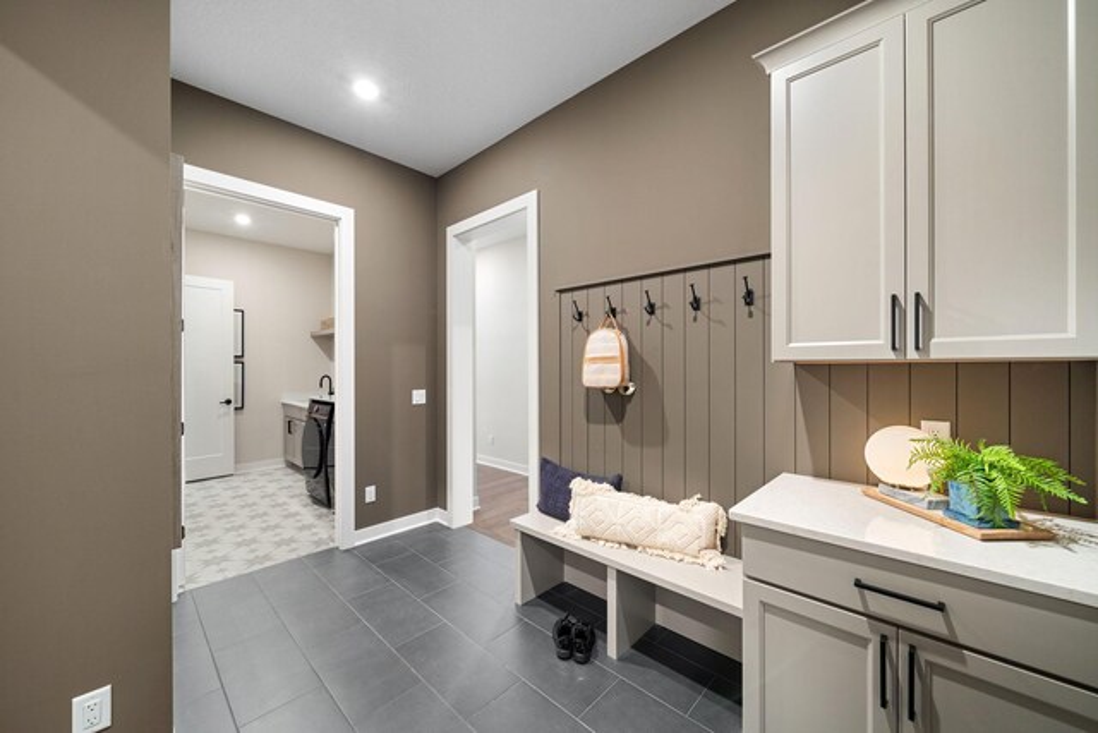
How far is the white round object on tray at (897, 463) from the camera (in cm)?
137.0
